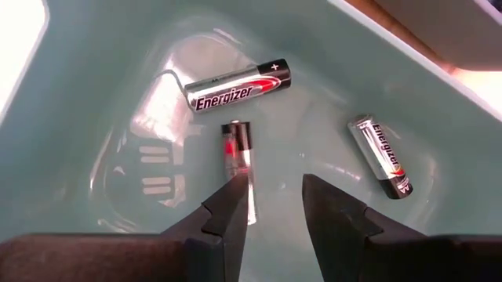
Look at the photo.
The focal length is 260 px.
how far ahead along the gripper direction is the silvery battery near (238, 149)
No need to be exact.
2 cm from the fingertips.

